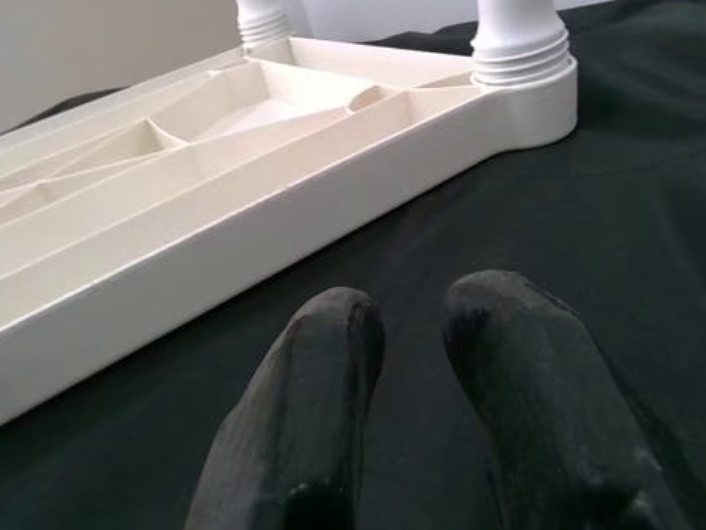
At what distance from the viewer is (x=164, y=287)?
0.217m

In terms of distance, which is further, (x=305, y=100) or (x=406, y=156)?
(x=305, y=100)

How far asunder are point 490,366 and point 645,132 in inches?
8.94

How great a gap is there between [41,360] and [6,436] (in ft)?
0.083

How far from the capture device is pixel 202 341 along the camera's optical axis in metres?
0.219

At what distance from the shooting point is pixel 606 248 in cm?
20.1

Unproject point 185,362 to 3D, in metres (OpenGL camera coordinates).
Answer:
(-0.057, -0.033, -0.210)

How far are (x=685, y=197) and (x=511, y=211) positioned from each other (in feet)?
0.205

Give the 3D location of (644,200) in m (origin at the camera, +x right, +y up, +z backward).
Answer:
(0.108, 0.024, -0.220)

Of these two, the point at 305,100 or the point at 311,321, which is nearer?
the point at 311,321

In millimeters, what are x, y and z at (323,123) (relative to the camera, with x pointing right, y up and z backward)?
(-15, 71, -300)

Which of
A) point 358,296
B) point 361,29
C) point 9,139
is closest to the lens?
point 358,296

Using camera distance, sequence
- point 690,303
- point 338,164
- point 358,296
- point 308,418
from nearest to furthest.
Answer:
1. point 308,418
2. point 358,296
3. point 690,303
4. point 338,164

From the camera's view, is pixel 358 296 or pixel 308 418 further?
pixel 358 296

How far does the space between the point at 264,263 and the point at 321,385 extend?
0.173 m

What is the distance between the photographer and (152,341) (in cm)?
22.5

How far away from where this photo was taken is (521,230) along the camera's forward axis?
0.745 feet

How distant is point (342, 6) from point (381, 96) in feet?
1.037

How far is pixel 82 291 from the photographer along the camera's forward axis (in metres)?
0.202

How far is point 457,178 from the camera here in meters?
0.272

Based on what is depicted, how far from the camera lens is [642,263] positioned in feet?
0.620

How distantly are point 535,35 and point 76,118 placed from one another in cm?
30.6

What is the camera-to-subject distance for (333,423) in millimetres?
64
